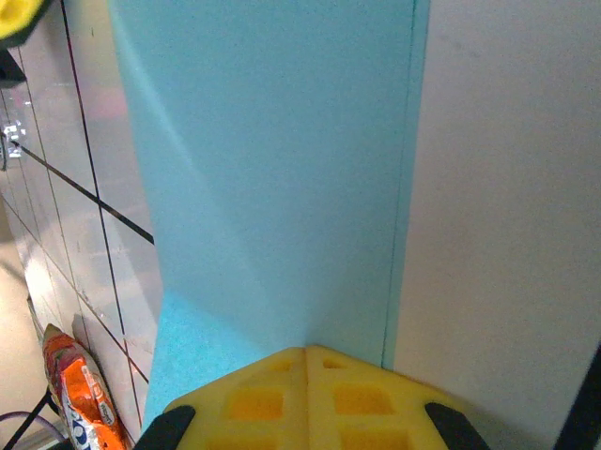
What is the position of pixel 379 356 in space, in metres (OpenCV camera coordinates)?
(0.016, 0.026, 0.074)

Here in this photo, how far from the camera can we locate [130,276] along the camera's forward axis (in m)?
0.17

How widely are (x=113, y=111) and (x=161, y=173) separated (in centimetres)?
3.9

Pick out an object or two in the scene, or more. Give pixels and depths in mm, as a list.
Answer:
- paper (282, 169): 78 mm

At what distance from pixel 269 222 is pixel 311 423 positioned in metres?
0.04

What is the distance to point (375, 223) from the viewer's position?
0.07 m

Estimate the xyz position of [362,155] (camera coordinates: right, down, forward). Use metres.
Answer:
(0.010, -0.012, 0.063)

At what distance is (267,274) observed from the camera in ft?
0.30

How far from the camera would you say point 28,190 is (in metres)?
0.33

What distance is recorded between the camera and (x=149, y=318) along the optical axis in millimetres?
173

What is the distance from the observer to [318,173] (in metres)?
0.07

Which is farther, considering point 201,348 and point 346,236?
point 201,348

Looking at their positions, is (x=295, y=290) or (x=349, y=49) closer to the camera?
(x=349, y=49)

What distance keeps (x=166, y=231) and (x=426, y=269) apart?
9.6 cm

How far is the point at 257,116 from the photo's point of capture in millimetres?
79

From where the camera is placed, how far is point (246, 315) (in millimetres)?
105

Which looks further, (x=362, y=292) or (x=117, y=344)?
(x=117, y=344)

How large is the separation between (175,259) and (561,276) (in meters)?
0.11
